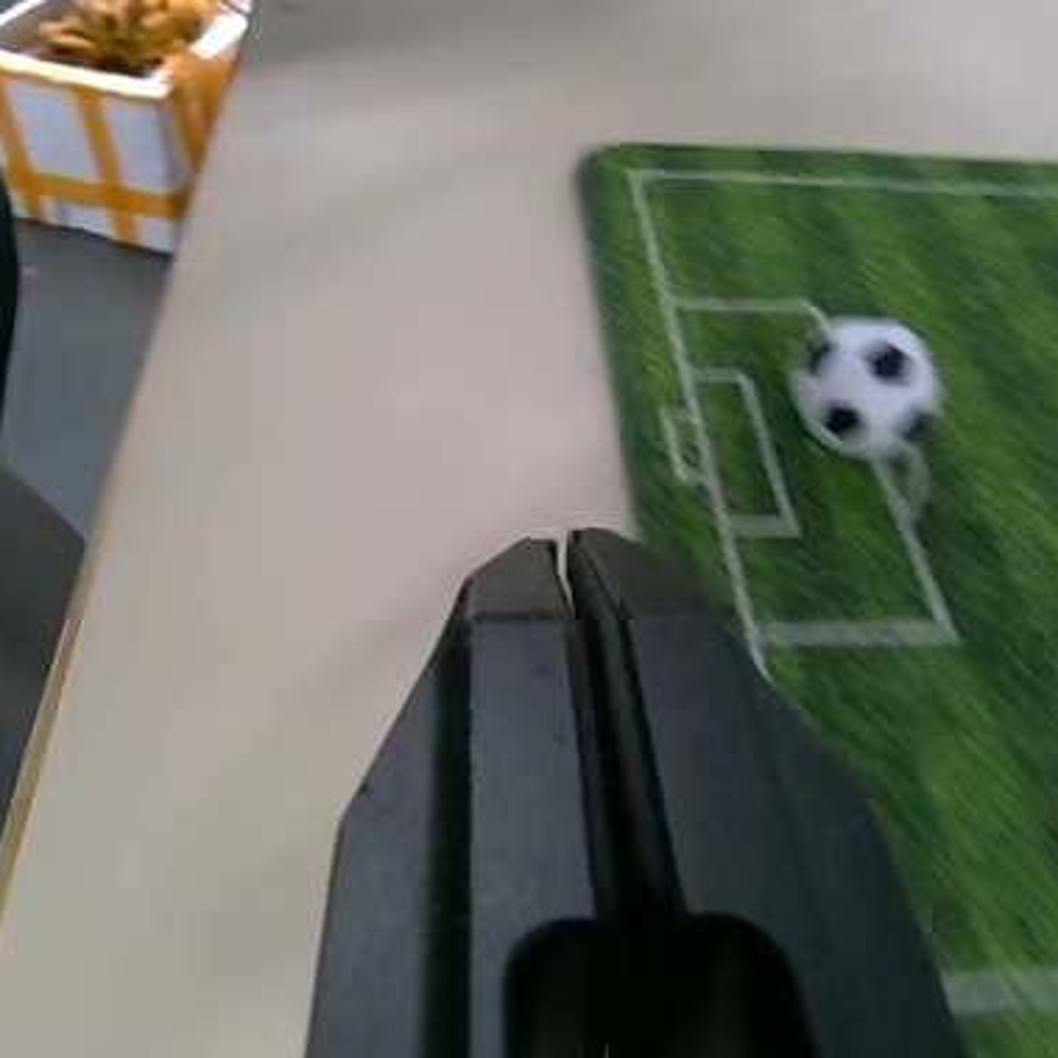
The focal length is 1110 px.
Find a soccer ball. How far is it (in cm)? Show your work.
Position in the image: (869, 381)
Edges: (794, 389), (939, 389)
Size in pixels = 939 - 794 = 145 px
Real size ~ 2.4 cm
Depth = focal length * real size / size in pixels = 1110 * 2.4 / 145 = 18.4 cm
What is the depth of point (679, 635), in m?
0.075
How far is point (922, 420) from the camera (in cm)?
18.5
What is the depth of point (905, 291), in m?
0.226
